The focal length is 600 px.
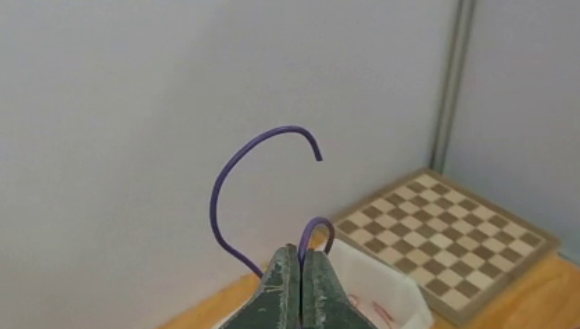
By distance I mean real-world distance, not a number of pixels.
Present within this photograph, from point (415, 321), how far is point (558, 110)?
1.448 ft

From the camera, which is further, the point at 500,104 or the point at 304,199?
the point at 500,104

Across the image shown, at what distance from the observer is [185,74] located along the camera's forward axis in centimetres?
69.0

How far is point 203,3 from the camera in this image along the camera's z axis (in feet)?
2.190

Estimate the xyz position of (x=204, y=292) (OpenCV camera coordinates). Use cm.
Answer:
(-12.4, 18.6, 86.8)

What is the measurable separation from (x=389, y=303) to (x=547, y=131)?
1.374 feet

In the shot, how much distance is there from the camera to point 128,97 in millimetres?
647

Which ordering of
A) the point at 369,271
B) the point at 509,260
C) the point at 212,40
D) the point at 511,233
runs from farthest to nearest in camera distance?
the point at 511,233 → the point at 509,260 → the point at 369,271 → the point at 212,40

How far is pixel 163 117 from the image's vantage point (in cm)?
68.9

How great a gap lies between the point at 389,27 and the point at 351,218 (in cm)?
31.5

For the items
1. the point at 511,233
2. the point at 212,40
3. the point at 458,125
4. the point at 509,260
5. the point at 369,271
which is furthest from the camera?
the point at 458,125

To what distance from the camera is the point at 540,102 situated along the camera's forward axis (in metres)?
0.986

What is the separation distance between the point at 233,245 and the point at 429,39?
0.472 m

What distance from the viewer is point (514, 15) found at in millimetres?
969

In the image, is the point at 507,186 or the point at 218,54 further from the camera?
the point at 507,186

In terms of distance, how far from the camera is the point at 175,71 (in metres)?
0.677

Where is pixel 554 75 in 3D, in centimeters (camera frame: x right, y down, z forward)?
(42.3, -14.2, 95.3)

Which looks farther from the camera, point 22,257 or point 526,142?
point 526,142

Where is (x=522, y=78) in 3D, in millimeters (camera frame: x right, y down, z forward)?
(387, -143, 994)

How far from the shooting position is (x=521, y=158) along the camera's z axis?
1.049 m

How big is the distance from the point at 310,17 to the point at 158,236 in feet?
1.125

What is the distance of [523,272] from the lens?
2.960ft

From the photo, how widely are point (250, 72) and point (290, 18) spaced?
0.087 metres
